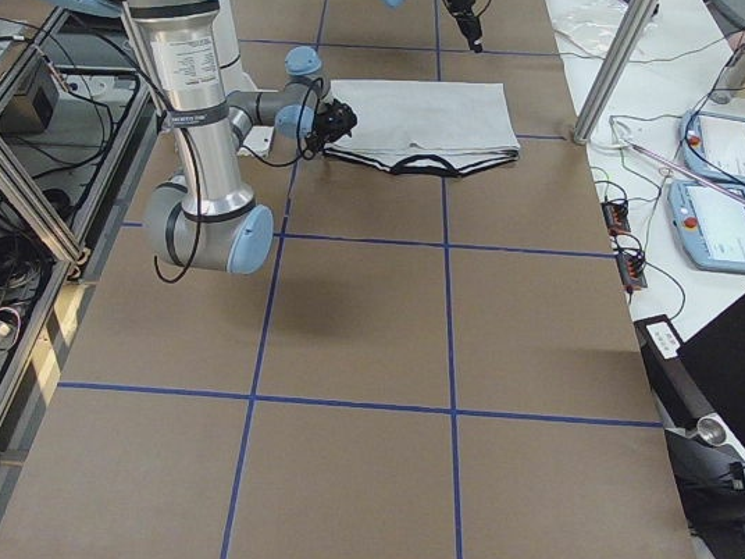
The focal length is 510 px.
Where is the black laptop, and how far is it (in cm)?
(726, 398), 93.7 cm
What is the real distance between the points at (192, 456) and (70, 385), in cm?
30.2
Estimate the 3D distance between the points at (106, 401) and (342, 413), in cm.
46.9
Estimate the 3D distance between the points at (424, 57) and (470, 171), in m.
0.530
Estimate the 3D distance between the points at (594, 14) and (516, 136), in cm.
93.2
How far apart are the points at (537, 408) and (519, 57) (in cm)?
116.3
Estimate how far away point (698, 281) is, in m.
1.300
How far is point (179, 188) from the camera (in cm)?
91.2
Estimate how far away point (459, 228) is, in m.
1.267
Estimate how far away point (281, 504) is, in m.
0.914
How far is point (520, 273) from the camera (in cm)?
119.4
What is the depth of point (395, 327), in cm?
111.2
